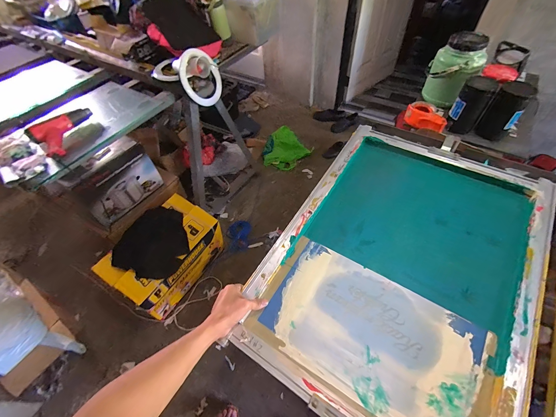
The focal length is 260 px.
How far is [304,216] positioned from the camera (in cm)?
69.1

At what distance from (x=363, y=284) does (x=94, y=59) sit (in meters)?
2.005

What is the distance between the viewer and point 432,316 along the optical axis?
1.774 feet

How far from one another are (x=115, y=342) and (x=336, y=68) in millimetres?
2834

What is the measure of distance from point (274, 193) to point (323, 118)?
4.088 ft

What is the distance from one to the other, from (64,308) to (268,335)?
1.641m

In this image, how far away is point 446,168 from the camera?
0.767 meters

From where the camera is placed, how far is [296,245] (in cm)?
66.9

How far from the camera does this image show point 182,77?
4.086 feet

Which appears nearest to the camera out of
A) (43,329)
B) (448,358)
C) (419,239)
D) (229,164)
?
(448,358)

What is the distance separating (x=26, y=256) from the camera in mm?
1883

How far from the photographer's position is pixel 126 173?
146.3 cm

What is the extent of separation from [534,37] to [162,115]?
2457mm

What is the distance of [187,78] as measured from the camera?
1.266m

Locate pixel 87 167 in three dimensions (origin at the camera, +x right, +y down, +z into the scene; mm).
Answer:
(-1016, -221, 1383)

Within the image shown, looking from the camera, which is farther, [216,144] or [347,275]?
[216,144]

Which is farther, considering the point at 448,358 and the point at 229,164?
the point at 229,164

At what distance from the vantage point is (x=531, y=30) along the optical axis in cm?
159.6

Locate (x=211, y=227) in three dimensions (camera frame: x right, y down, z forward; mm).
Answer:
(-357, 100, 1399)

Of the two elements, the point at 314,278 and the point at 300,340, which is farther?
the point at 314,278

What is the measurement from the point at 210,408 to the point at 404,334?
3.752 feet

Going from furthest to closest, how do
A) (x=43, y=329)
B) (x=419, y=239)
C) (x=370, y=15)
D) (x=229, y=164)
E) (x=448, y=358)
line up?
(x=370, y=15) > (x=229, y=164) > (x=43, y=329) > (x=419, y=239) > (x=448, y=358)

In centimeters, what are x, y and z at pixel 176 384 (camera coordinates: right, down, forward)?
(-16.8, 29.1, 42.9)
